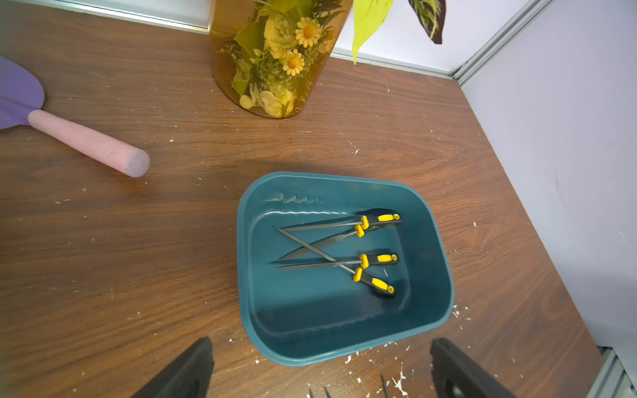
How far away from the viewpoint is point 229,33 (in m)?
0.257

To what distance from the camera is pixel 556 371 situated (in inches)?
15.98

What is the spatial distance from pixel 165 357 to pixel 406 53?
65.3cm

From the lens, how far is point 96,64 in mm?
253

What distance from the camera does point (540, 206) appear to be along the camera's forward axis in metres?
0.542

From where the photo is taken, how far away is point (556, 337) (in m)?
0.439

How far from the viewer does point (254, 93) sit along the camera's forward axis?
0.951ft

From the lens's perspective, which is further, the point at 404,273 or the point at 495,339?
the point at 495,339

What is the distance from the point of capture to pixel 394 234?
1.110ft

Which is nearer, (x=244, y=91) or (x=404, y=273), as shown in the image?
(x=244, y=91)

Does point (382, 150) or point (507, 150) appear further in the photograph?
point (507, 150)

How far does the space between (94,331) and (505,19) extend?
2.844 ft

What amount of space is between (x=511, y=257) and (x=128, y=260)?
0.630 meters

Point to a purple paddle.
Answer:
(21, 93)

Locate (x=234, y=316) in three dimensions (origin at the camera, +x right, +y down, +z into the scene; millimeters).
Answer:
(-86, 94, 227)

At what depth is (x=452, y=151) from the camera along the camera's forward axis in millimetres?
506

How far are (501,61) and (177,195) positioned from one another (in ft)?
2.530

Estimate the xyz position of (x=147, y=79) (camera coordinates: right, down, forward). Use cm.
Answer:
(-20.8, -15.5, 27.0)
